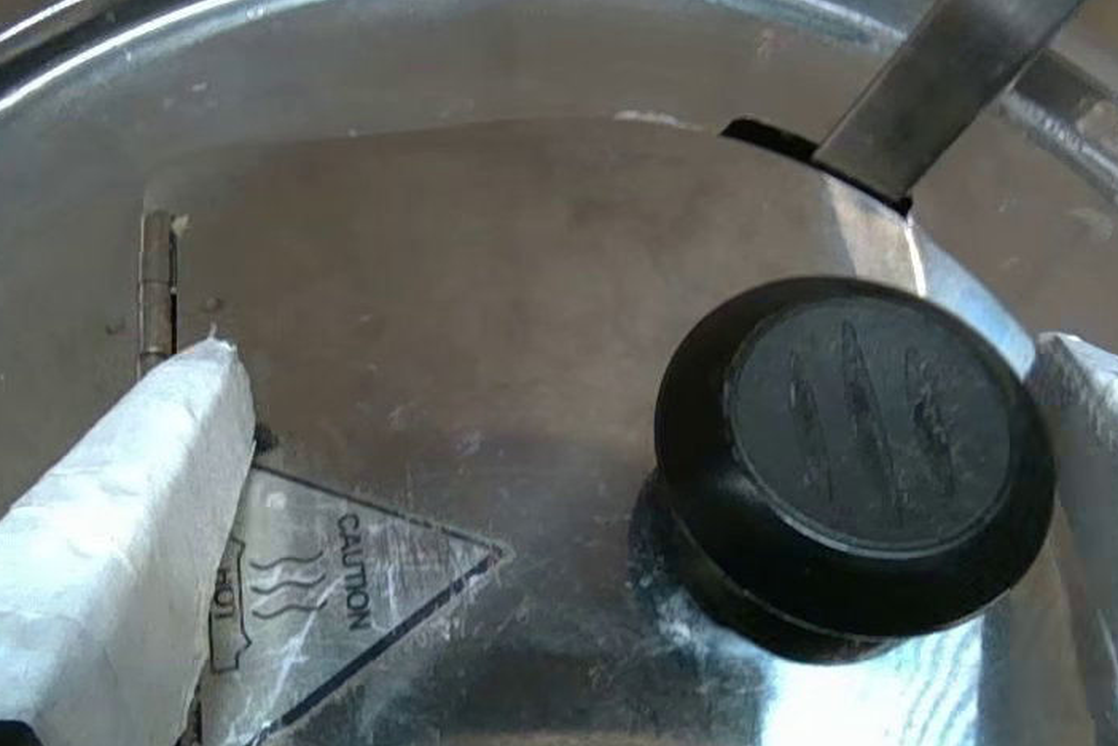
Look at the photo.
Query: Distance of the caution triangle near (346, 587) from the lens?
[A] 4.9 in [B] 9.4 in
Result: A
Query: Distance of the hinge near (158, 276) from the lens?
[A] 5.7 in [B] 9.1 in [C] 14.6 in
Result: A
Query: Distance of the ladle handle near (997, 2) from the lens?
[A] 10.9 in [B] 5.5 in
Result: B
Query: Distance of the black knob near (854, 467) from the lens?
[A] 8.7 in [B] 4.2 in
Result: B
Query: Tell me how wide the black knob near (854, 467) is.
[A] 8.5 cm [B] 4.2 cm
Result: B
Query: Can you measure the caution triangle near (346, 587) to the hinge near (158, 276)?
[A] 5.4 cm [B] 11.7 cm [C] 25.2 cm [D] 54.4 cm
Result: A
